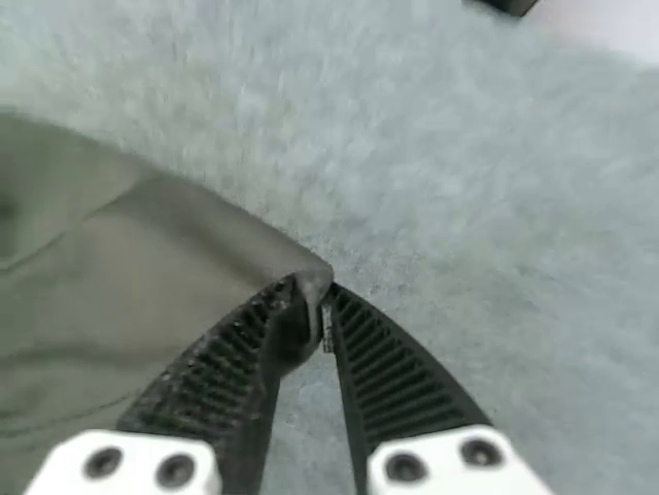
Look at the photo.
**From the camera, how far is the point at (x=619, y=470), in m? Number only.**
0.253

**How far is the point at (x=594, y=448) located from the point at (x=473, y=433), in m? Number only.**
0.226

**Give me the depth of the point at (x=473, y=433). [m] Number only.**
0.080

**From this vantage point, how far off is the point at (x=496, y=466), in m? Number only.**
0.076

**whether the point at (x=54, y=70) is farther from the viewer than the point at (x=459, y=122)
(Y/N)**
N

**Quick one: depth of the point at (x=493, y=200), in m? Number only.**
0.282

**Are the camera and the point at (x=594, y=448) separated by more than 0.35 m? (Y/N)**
N

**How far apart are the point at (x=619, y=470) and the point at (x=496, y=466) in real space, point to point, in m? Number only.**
0.238

